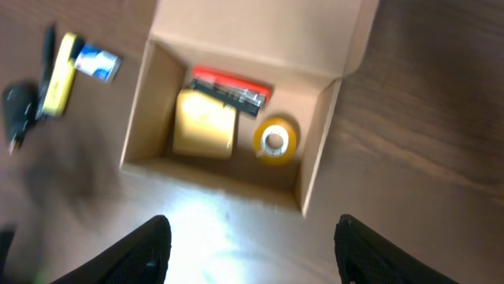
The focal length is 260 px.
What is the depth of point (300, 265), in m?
0.337
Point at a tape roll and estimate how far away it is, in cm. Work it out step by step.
Position in the image: (276, 137)
Endpoints: (275, 118), (275, 164)
Apparent size = 164 - 118 = 46 px
True size ≈ 5.8 cm
Distance from the camera = focal length * true size / apparent size = 260 * 5.8 / 46 = 32.8 cm
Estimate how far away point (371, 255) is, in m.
0.068
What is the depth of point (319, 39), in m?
0.233
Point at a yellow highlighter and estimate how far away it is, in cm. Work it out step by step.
Position in the image: (72, 42)
Endpoints: (51, 115), (74, 35)
Apparent size = sqrt((74 - 51)^2 + (115 - 35)^2) = 83 px
True size ≈ 11.6 cm
Distance from the camera = focal length * true size / apparent size = 260 * 11.6 / 83 = 36.3 cm
